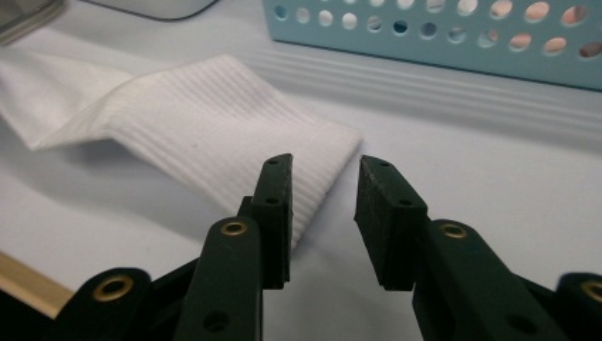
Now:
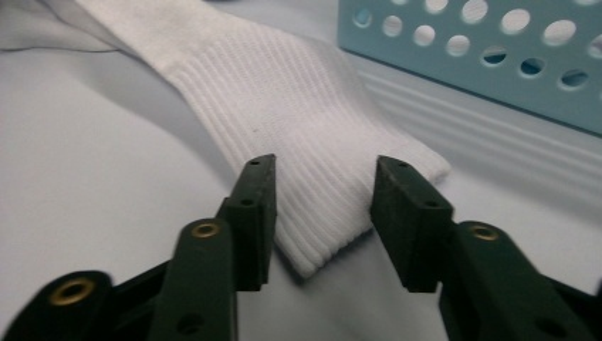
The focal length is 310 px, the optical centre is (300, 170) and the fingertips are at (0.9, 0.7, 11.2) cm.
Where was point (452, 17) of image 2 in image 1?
[363, 4]
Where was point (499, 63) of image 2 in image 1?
[405, 31]
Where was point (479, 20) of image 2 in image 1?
[382, 3]
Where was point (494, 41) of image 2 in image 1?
[397, 16]
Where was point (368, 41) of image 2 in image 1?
[298, 31]
